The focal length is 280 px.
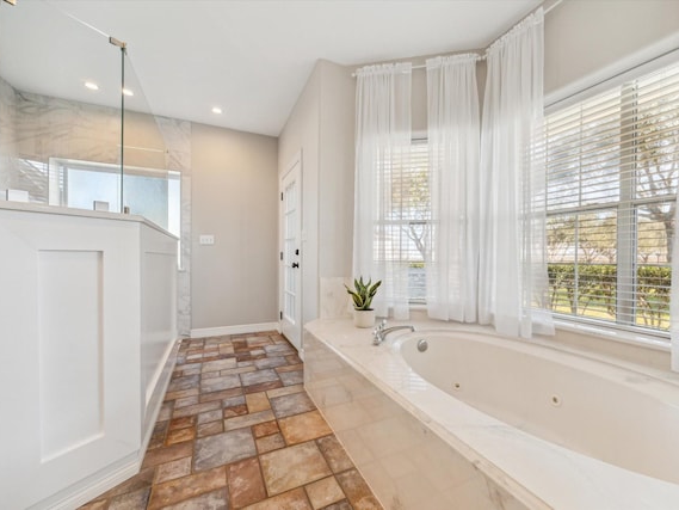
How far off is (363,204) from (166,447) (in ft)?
5.96

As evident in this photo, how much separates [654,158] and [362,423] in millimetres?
1759

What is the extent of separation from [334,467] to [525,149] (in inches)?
75.7

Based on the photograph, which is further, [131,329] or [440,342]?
[440,342]

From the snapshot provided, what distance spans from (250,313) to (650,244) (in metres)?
3.51

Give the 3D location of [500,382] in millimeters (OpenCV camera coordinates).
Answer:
(892, 701, 1488)

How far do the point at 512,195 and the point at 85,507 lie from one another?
7.91 feet

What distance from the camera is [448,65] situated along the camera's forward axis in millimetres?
1978

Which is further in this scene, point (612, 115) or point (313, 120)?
point (313, 120)

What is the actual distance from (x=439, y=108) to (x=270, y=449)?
234 cm

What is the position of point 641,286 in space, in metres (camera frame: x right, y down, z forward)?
(1.45, 0.15, 1.25)

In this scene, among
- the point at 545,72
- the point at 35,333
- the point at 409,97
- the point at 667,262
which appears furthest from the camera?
the point at 409,97

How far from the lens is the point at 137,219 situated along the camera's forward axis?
122 centimetres

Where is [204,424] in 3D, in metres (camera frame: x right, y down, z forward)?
(-0.73, 0.93, 1.59)

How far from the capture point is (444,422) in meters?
0.77

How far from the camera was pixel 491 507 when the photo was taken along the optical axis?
58 centimetres

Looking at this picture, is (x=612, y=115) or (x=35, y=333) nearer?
(x=35, y=333)

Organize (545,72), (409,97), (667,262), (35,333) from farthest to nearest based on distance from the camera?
(409,97)
(545,72)
(667,262)
(35,333)

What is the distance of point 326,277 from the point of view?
7.41 ft

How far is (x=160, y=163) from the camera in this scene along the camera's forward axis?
2.84 metres

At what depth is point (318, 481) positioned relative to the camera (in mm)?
1150

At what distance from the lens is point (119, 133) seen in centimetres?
173

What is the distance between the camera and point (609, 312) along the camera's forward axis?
1.37 meters
